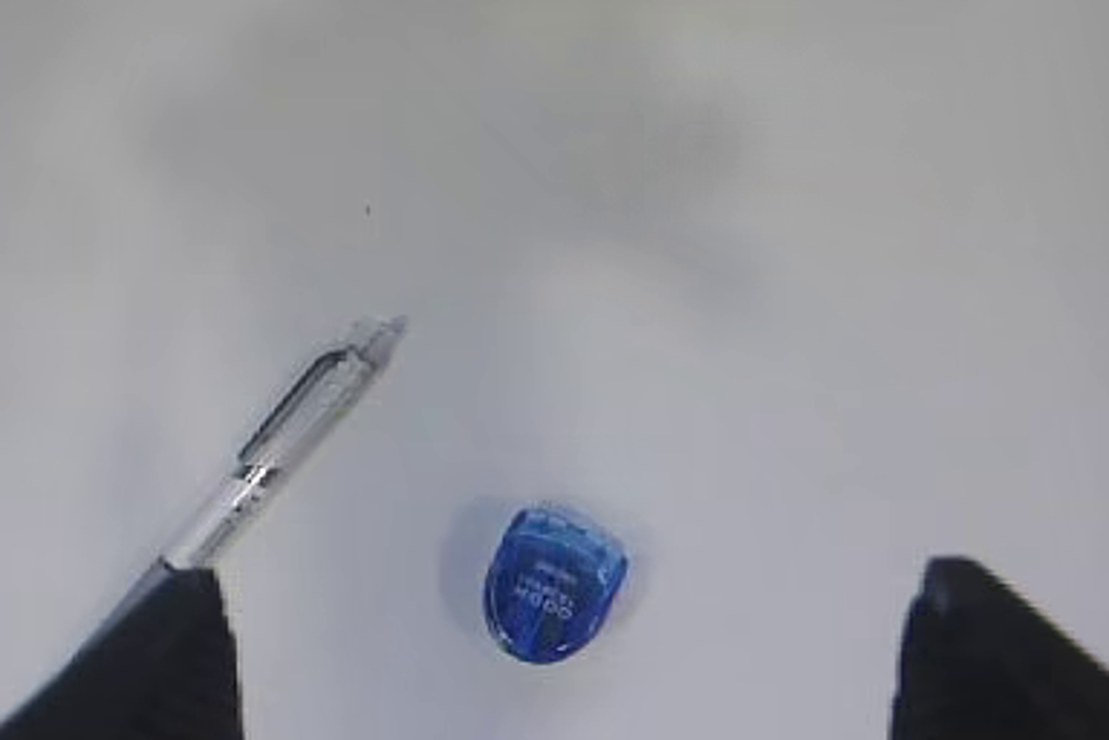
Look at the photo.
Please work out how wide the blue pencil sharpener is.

3.5 centimetres

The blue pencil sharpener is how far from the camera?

40.1 centimetres

